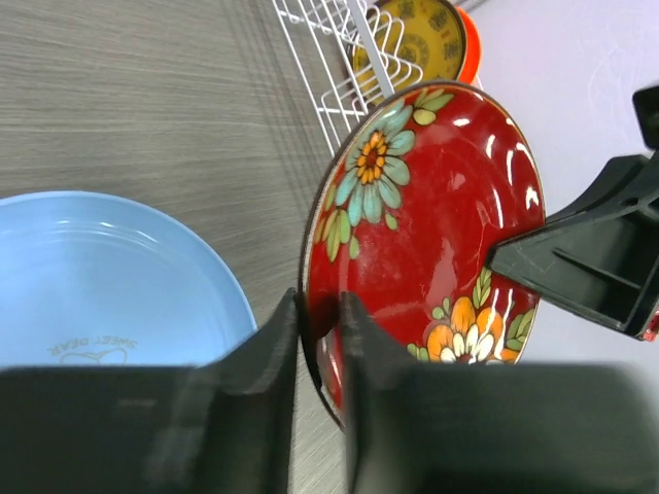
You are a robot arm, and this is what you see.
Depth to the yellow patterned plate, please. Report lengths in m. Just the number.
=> 0.496
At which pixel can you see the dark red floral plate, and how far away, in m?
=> (431,216), 0.182 m
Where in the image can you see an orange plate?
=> (473,50)
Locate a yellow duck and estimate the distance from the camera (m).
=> No yellow duck in this image.
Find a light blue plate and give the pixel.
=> (103,279)
